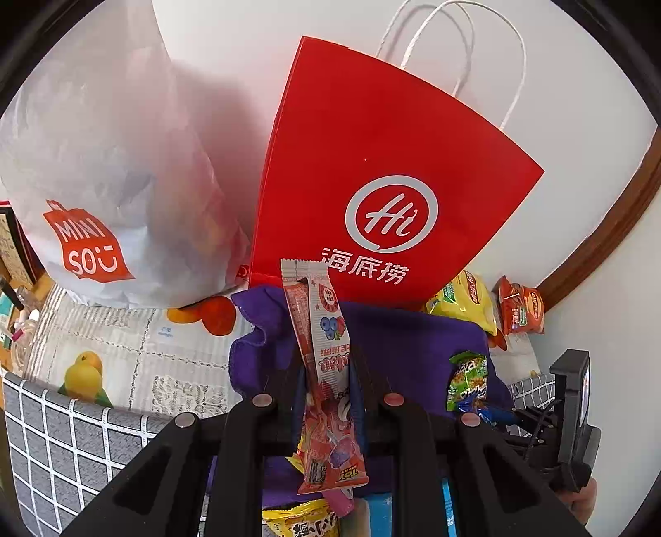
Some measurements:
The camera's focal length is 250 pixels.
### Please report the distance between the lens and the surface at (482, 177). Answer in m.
0.170 m.

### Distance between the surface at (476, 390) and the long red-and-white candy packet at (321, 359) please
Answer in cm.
26.6 cm.

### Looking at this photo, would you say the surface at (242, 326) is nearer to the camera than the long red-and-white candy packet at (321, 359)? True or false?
False.

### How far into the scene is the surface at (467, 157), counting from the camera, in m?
0.157 m.

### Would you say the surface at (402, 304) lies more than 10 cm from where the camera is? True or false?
True.

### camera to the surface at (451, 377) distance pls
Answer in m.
0.305 m.

